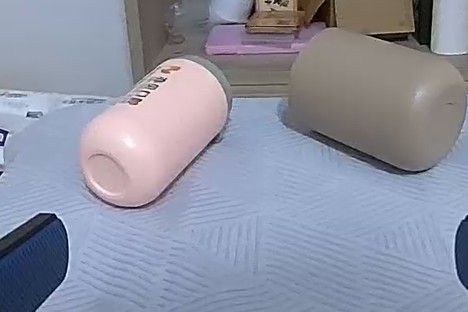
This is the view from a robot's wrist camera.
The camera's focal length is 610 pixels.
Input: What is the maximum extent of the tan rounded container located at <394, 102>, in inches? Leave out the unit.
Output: 4.3
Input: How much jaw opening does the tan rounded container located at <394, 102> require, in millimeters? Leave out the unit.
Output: 66
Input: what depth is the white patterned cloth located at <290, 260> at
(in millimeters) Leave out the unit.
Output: 286
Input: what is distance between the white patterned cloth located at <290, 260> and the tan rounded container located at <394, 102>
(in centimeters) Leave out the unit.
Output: 10.9
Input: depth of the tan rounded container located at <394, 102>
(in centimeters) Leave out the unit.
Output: 33.6
